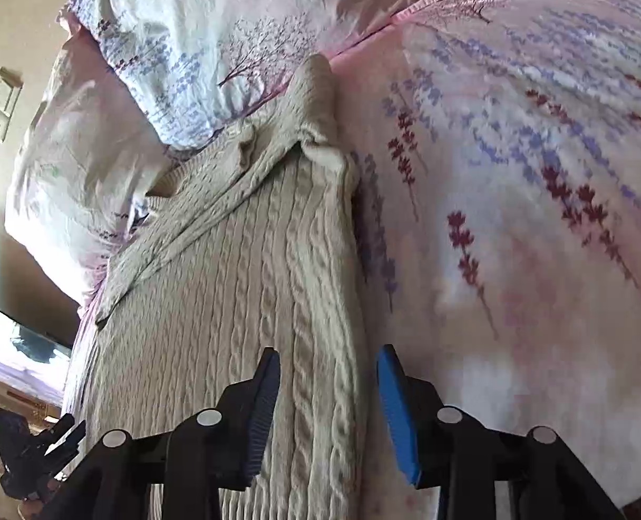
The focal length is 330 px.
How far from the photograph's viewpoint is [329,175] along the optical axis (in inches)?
7.73

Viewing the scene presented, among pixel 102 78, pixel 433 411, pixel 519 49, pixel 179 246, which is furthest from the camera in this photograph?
pixel 102 78

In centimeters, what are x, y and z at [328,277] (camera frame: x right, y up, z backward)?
(0.4, -0.7, -14.2)

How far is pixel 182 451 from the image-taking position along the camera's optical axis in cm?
6.1

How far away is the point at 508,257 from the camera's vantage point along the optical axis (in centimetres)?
10.7

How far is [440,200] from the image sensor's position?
0.141 metres

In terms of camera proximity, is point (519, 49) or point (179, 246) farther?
point (179, 246)

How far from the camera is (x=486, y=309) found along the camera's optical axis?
0.104 m

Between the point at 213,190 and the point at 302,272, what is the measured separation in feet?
0.585

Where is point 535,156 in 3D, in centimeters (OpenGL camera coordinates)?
(9.5, 4.7, -11.6)

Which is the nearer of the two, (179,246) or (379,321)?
(379,321)

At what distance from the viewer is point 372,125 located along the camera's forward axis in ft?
0.688

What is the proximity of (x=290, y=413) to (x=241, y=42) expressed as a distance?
1.224ft

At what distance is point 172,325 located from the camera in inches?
9.63

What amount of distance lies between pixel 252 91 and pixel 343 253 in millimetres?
320

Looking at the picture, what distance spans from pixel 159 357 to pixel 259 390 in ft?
0.625

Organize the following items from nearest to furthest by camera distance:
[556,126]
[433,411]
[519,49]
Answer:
[433,411], [556,126], [519,49]

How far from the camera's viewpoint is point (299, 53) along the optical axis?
1.038 ft

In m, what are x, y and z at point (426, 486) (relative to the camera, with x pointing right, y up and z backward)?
(0.025, -0.054, -0.061)

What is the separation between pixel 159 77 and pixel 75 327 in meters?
1.008

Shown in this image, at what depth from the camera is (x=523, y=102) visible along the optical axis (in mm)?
132

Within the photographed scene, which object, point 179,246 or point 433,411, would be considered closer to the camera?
point 433,411

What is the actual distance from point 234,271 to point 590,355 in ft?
0.666
